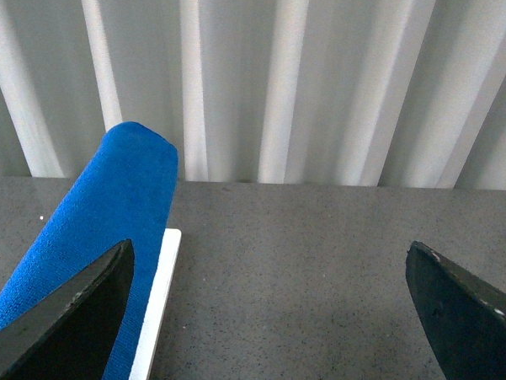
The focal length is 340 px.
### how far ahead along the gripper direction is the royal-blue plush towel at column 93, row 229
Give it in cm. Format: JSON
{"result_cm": 15.0}

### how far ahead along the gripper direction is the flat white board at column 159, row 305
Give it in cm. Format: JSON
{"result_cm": 19.7}

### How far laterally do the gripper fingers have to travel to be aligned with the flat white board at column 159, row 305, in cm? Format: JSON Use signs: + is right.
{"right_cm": -10.0}

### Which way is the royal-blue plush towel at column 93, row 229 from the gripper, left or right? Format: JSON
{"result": "left"}

